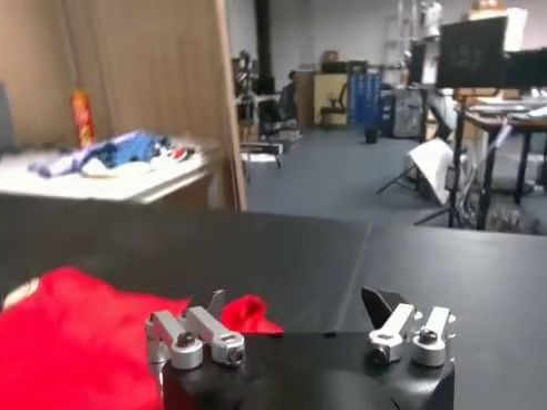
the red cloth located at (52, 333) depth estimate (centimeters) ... 27.8
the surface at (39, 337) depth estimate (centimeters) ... 27.6
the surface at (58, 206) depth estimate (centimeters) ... 70.6
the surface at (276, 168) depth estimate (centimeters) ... 432.8
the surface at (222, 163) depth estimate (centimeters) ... 123.9
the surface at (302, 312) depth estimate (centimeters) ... 35.1
